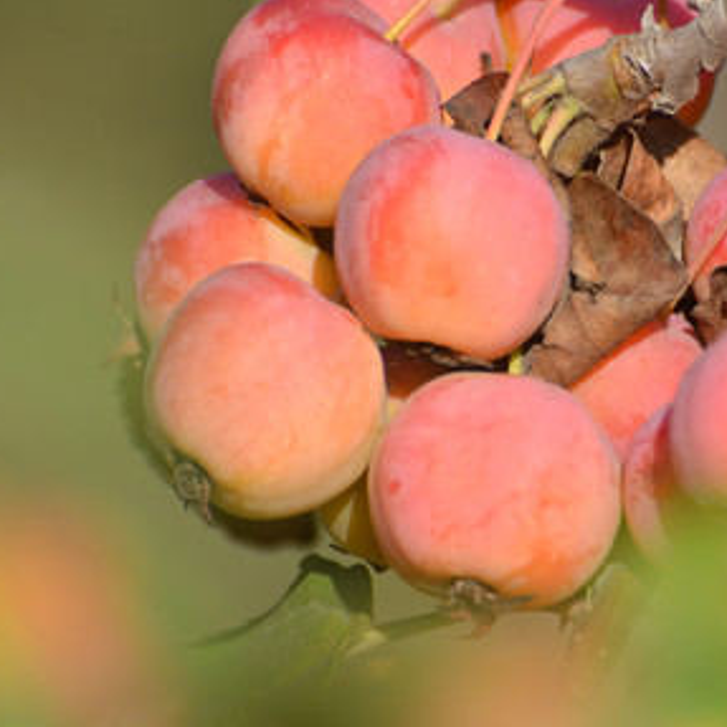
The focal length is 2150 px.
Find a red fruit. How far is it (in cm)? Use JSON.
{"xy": [267, 391], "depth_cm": 20.1}
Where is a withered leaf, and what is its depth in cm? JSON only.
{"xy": [604, 282], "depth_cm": 20.9}
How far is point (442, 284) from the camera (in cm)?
19.6
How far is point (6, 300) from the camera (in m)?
0.221
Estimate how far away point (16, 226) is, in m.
0.225
